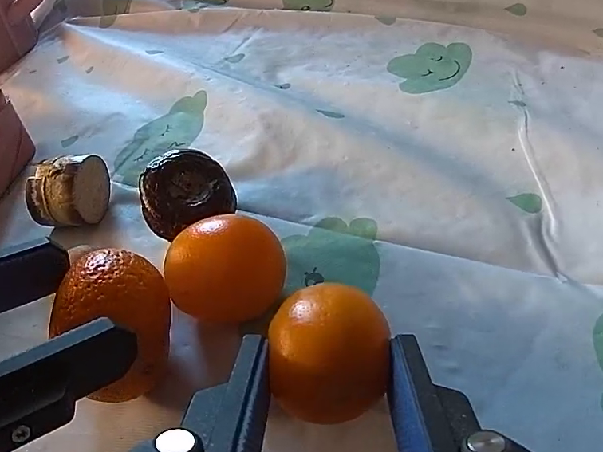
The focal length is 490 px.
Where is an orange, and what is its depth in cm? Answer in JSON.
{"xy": [329, 336], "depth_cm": 11.0}
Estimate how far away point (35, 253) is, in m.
0.124
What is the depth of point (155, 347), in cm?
13.0
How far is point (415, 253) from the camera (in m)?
0.167
